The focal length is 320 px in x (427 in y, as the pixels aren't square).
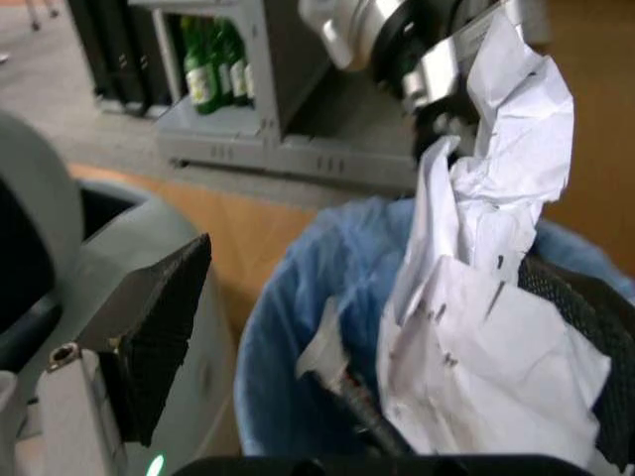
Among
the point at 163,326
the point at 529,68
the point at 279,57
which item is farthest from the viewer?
the point at 279,57

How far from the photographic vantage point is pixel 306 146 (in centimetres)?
83.6

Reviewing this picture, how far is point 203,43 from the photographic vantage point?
950 mm

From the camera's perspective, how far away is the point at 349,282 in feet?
0.883

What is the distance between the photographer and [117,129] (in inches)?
46.91

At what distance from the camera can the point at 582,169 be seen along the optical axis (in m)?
0.562

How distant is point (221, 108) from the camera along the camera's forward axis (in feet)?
3.313

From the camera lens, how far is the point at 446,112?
282 mm

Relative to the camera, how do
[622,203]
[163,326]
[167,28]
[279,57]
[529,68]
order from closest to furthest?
[163,326] < [529,68] < [622,203] < [279,57] < [167,28]

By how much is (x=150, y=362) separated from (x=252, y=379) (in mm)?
140

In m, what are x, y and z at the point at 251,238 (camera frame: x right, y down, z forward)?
(-0.150, -0.003, 0.799)

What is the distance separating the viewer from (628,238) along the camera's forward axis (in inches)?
22.75

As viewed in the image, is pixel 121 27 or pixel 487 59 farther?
pixel 121 27

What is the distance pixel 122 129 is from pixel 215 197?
55.9cm

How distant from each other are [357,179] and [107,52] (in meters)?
1.012

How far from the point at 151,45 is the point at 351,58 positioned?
1068 mm

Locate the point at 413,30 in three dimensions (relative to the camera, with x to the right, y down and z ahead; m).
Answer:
(0.085, -0.132, 0.269)

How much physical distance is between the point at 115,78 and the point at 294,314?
4.219ft

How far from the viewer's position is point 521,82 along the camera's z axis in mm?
230

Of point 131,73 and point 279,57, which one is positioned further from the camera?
point 131,73

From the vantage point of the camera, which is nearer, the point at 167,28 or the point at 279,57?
the point at 279,57

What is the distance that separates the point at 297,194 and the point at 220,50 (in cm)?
41.1

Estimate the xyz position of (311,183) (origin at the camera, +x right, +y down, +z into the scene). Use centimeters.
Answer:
(-0.3, -11.7, 89.8)
